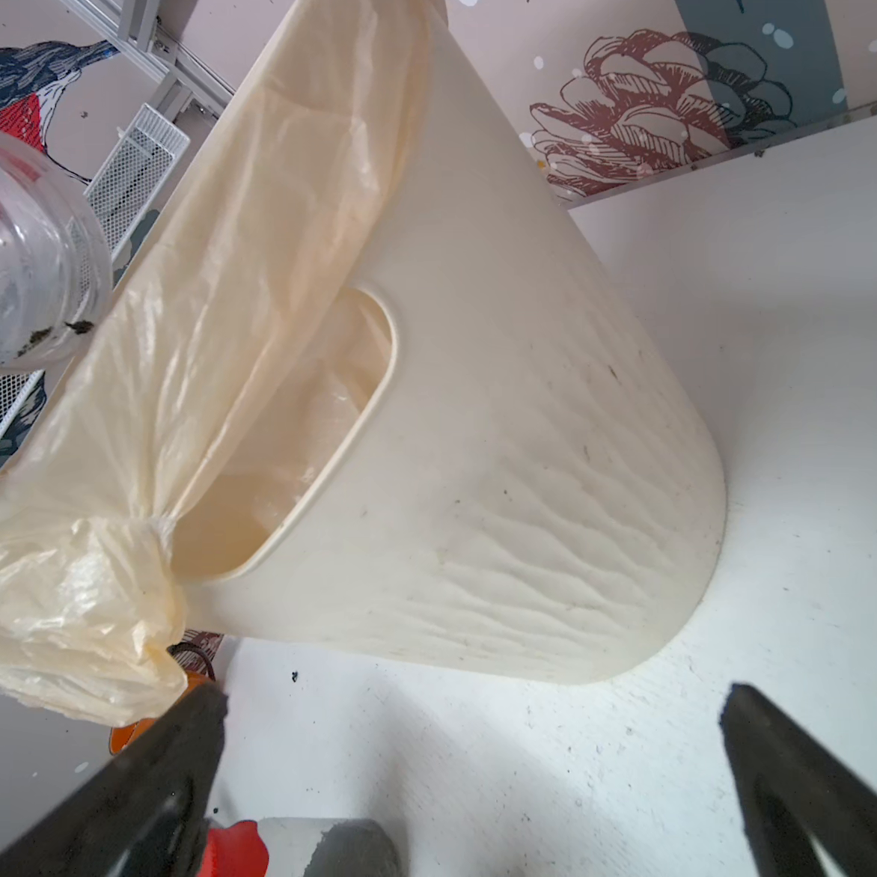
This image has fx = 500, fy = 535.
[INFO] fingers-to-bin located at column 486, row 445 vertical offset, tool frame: up 1 centimeter
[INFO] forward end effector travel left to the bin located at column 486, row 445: 8 centimeters
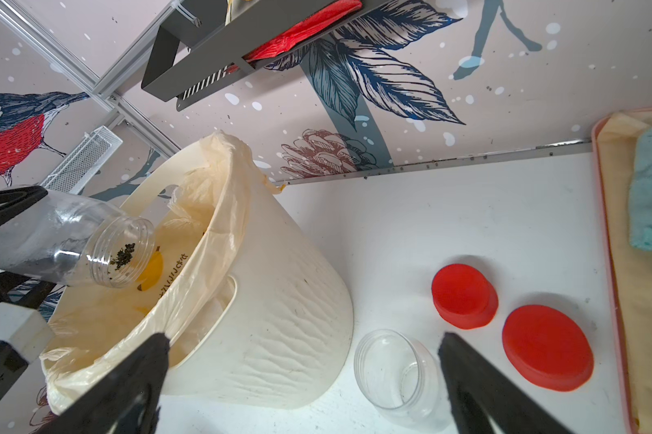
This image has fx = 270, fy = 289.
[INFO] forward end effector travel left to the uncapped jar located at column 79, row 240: 12 centimeters
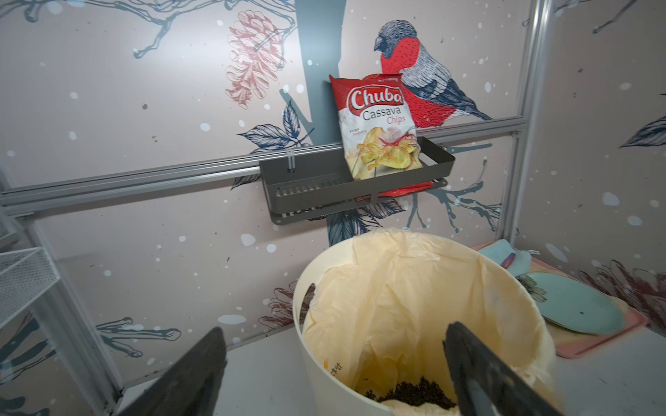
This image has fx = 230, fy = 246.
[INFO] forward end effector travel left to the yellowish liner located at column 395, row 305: 23 centimeters
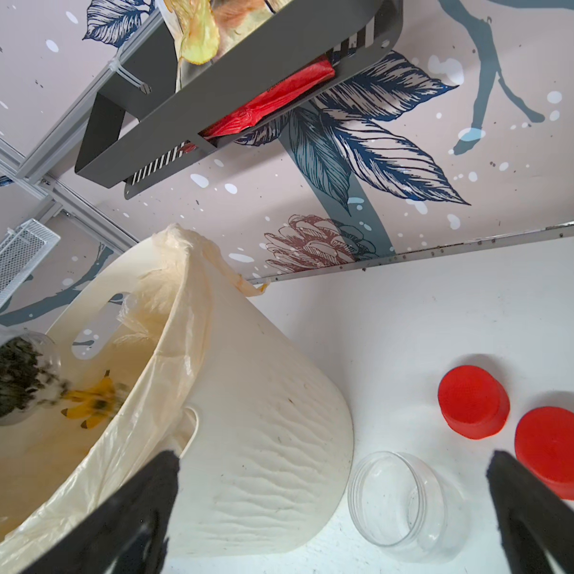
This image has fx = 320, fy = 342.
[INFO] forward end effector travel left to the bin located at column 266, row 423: 14 centimeters
